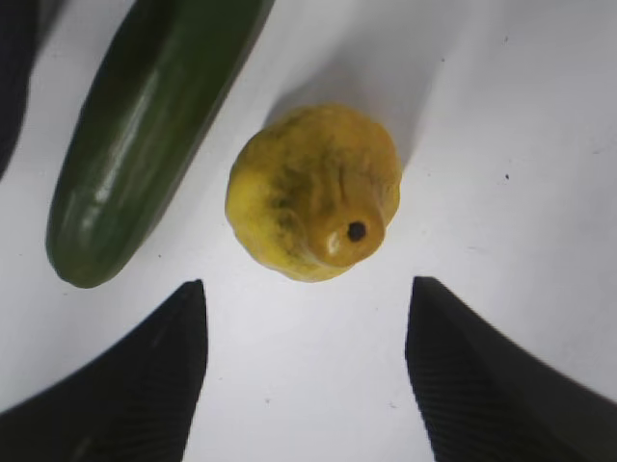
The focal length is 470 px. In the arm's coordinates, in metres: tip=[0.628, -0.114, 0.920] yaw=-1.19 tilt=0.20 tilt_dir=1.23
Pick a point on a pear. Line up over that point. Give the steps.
Pear: pixel (313, 192)
Going straight down, the gripper lands at: (320, 261)
Offset right in the picture ≈ -0.004 m
Offset up in the picture ≈ 0.020 m
Picture right, in the arm's axes = (cos(yaw), sin(yaw)) = (cos(-1.19), sin(-1.19)) = (0.372, -0.928)
Picture up, in the arm's axes = (-sin(yaw), cos(yaw)) = (0.928, 0.372)
Move = offset right × picture right + offset up × picture up = -0.004 × (0.372, -0.928) + 0.020 × (0.928, 0.372) = (0.017, 0.011) m
Target = tip + move = (0.628, -0.114) + (0.017, 0.011) = (0.645, -0.103) m
Distance to move = √(0.017² + 0.011²) = 0.02025 m
Lined up already (within 0.02 m)? 0.02025 ≥ 0.02, so no
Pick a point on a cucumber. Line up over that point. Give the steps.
Cucumber: pixel (145, 135)
Going straight down, the gripper lands at: (320, 261)
Offset right in the picture ≈ -0.079 m
Offset up in the picture ≈ 0.033 m
Picture right, in the arm's axes = (cos(yaw), sin(yaw)) = (cos(-1.19), sin(-1.19)) = (0.372, -0.928)
Picture up, in the arm's axes = (-sin(yaw), cos(yaw)) = (0.928, 0.372)
Move = offset right × picture right + offset up × picture up = -0.079 × (0.372, -0.928) + 0.033 × (0.928, 0.372) = (0.001, 0.086) m
Target = tip + move = (0.628, -0.114) + (0.001, 0.086) = (0.629, -0.028) m
Distance to move = √(0.001² + 0.086²) = 0.086 m
Lined up already (within 0.02 m)? 0.086 ≥ 0.02, so no
